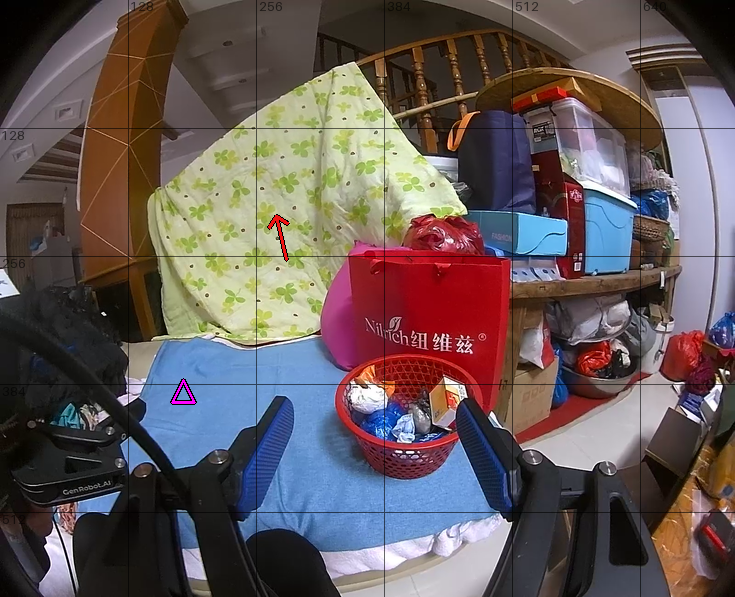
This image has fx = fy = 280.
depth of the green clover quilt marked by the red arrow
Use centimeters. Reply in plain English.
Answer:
Roughly 118.7 cm from the viewpoint.
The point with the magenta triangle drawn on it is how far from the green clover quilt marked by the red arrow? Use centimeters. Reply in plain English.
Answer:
Approximately 86.1 cm.
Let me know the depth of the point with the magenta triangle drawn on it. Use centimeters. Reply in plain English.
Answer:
Somewhere near 70.6 cm.
